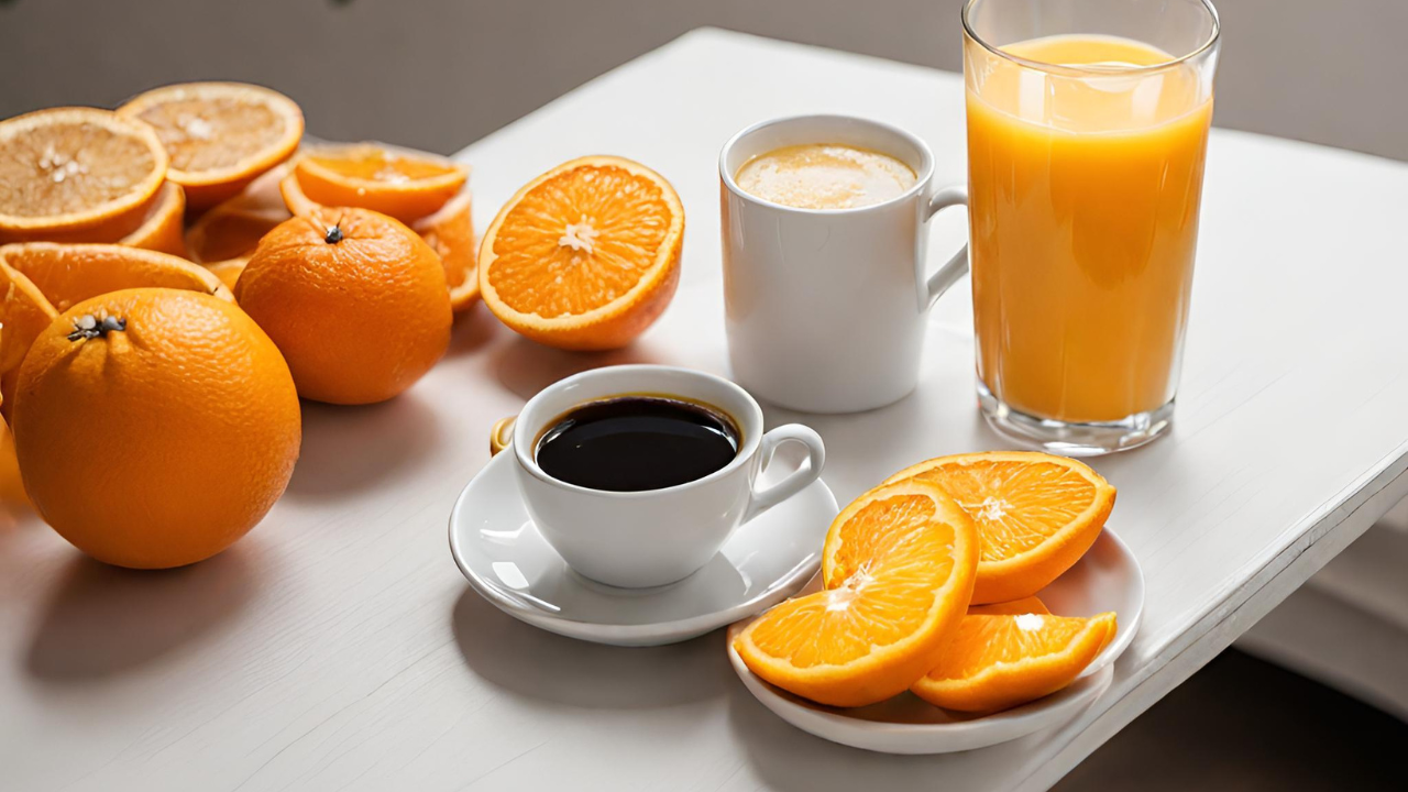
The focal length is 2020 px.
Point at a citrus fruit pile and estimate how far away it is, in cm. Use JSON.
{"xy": [945, 587], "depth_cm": 54.5}
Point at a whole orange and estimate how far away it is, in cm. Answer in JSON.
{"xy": [154, 427], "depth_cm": 59.7}
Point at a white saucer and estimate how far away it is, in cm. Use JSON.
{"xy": [968, 730], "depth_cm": 53.8}
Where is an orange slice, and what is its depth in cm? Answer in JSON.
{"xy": [871, 602], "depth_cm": 55.3}
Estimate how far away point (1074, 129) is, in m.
0.625
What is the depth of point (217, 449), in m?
0.606
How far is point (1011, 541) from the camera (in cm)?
58.6
